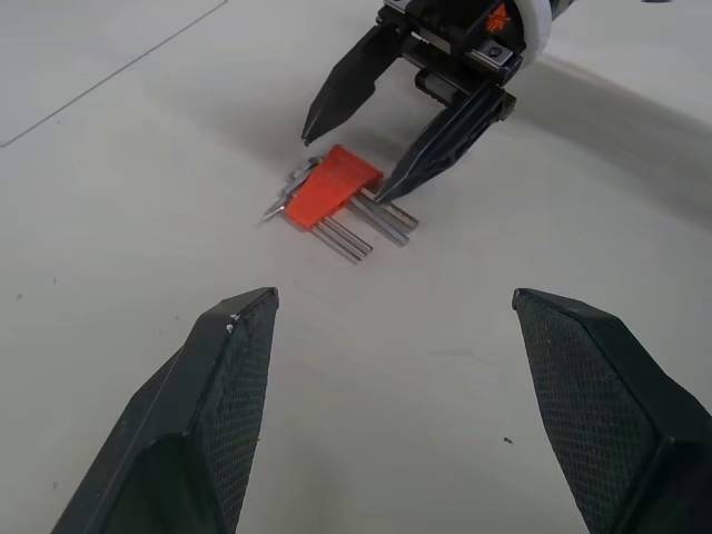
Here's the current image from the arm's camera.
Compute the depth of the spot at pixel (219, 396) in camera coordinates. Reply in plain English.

Depth: 0.066 metres.

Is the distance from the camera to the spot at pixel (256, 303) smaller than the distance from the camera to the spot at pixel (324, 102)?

Yes

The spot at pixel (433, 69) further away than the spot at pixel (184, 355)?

Yes

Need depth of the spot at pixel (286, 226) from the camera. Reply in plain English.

The depth is 0.210 metres.

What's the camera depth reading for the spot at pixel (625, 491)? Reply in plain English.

Roughly 0.063 metres.

